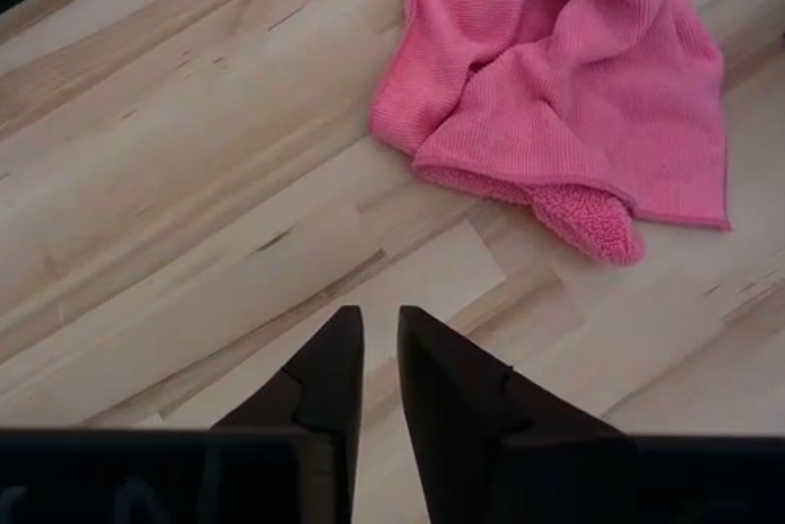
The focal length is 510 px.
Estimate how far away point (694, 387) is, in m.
0.289
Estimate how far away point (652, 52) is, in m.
0.289
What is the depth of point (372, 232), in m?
0.291
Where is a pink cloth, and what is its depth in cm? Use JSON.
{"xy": [548, 104], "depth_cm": 27.3}
